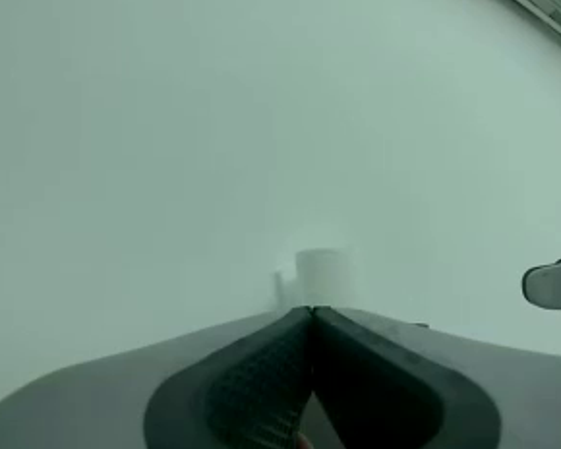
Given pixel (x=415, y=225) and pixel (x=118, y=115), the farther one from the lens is pixel (x=415, y=225).
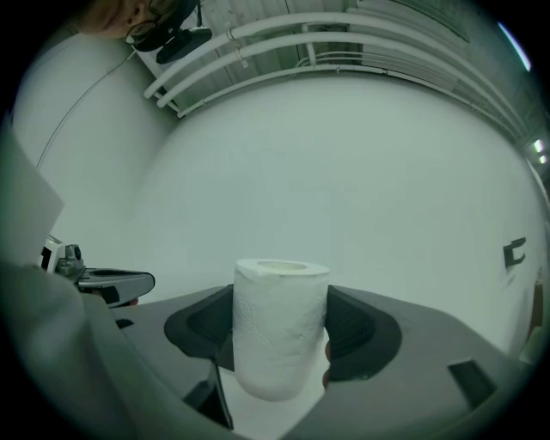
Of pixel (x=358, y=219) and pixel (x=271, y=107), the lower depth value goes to pixel (x=358, y=219).
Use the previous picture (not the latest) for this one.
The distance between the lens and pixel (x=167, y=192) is 34.2 centimeters.
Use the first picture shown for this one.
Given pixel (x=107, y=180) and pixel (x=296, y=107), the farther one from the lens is pixel (x=296, y=107).
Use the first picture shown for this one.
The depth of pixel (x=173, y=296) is 31.7 centimeters.
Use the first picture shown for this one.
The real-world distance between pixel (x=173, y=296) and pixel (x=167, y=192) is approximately 12.1 centimeters.
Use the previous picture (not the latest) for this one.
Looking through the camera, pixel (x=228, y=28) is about 43.7 centimeters away.
